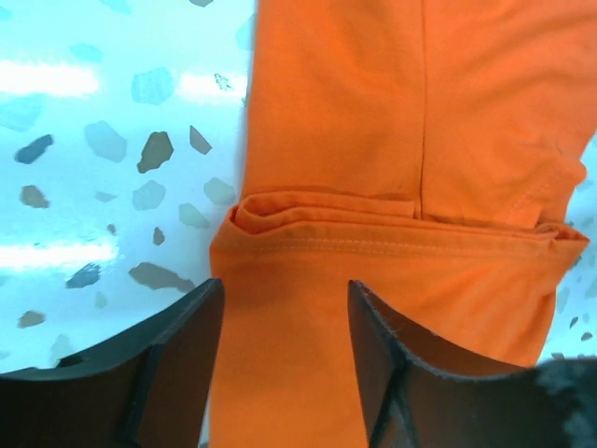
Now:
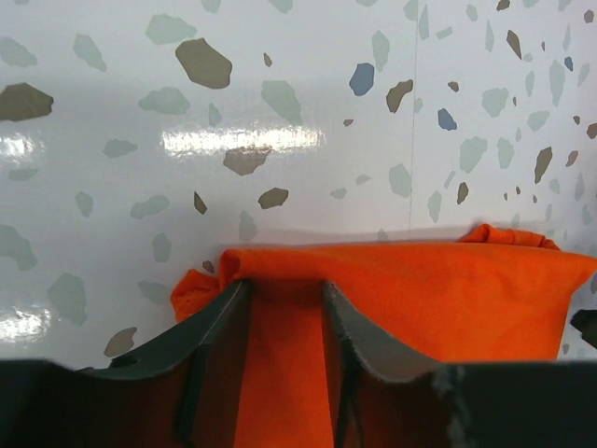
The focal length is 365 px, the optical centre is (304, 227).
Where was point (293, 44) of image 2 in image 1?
out of view
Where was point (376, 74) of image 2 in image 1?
out of view
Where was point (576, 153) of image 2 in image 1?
out of view
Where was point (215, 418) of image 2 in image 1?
on the gripper
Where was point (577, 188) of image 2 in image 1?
out of view
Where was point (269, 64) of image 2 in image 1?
out of view
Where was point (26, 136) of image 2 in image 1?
out of view
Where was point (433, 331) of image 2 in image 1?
out of view
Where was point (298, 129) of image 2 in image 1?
out of view
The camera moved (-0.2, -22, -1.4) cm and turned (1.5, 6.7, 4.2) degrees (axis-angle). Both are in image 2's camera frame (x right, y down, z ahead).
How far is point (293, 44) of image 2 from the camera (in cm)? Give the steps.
In image 1: out of view, so can't triangulate
Depth ≈ 14.9 cm
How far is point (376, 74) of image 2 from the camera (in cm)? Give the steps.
In image 1: out of view, so can't triangulate
Depth ≈ 16.8 cm
